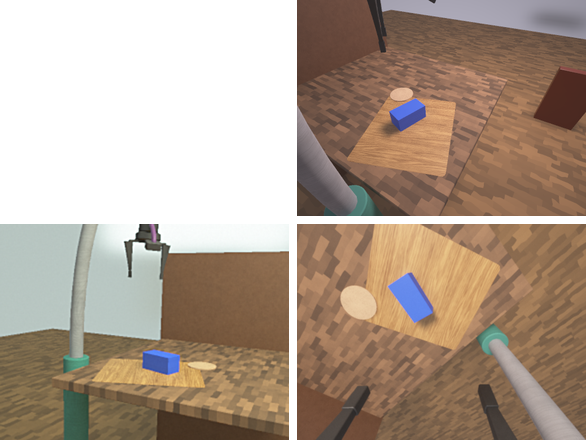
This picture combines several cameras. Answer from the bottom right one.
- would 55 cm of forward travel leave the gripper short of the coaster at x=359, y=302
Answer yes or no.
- no
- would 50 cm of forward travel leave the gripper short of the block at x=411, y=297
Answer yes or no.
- no
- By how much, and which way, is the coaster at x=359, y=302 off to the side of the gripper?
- 222 mm left or so.
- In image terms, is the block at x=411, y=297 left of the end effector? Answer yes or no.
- yes
